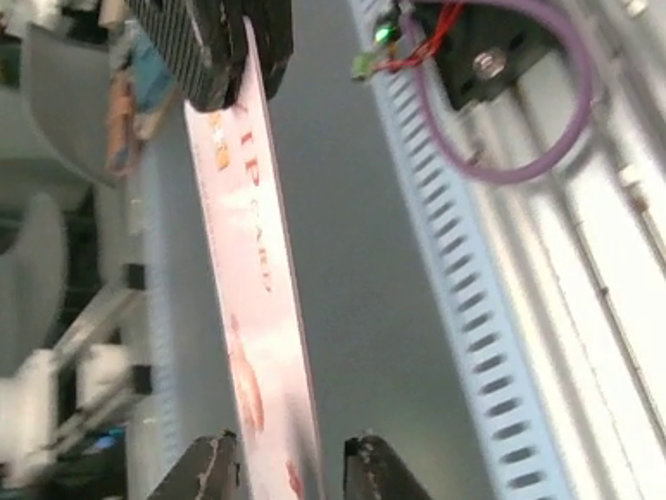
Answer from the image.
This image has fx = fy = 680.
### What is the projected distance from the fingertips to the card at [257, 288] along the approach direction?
~0.018 metres

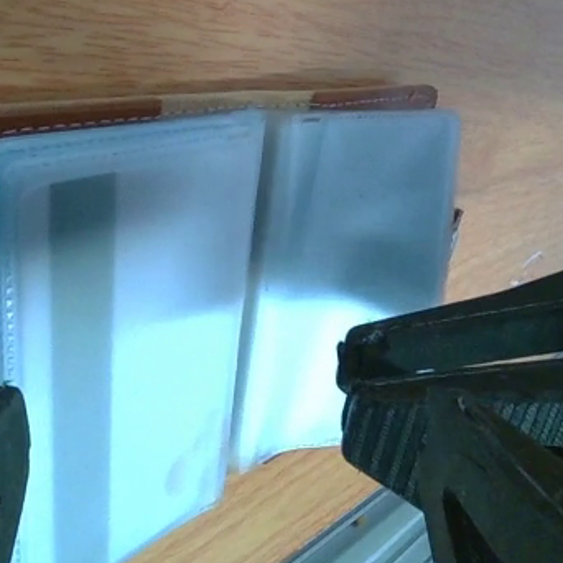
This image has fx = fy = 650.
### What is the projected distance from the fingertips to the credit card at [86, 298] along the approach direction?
~0.020 metres

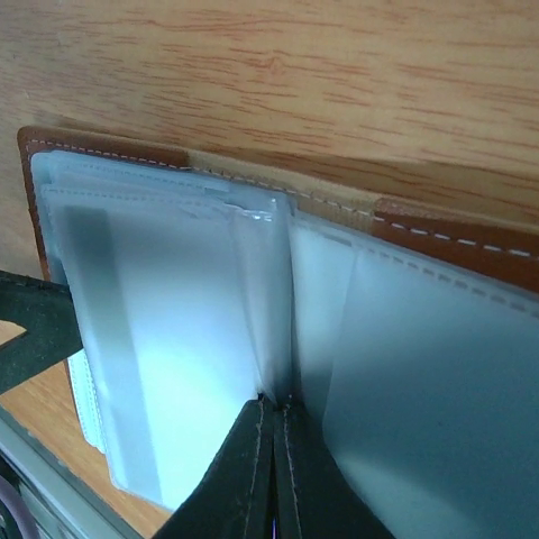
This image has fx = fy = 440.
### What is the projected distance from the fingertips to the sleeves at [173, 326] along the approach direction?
~0.008 metres

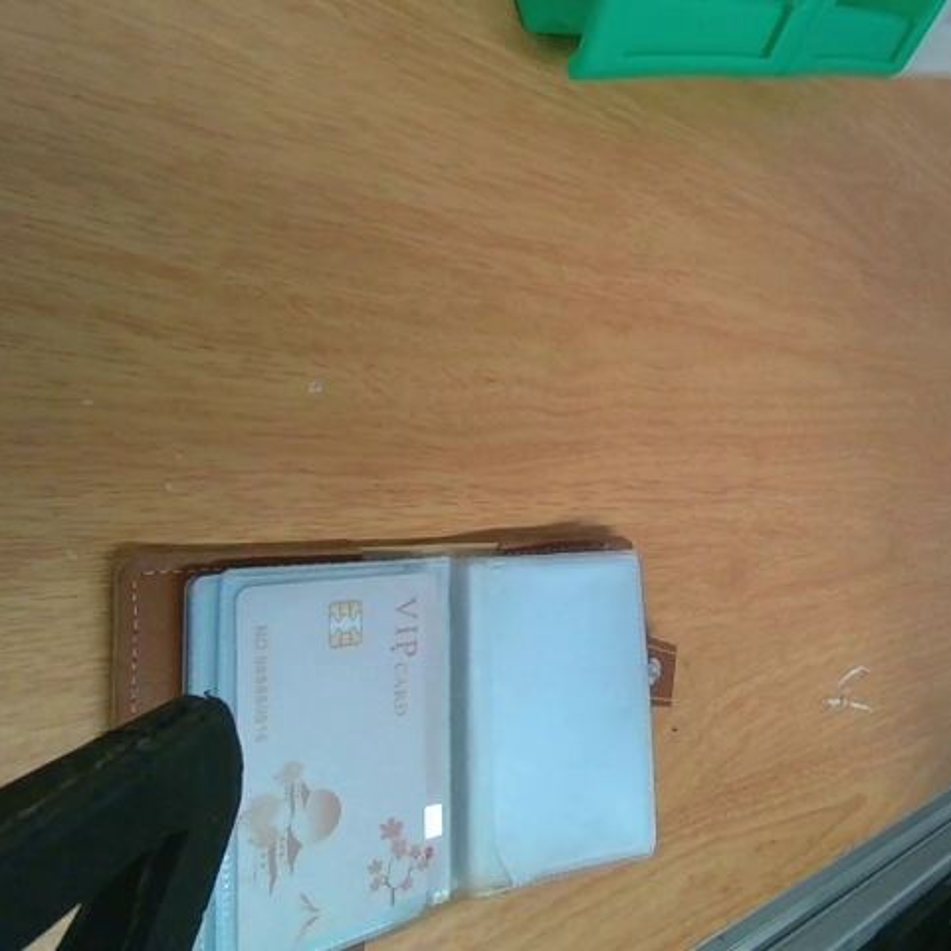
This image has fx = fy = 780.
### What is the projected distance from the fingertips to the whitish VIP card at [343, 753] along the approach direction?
~0.069 metres

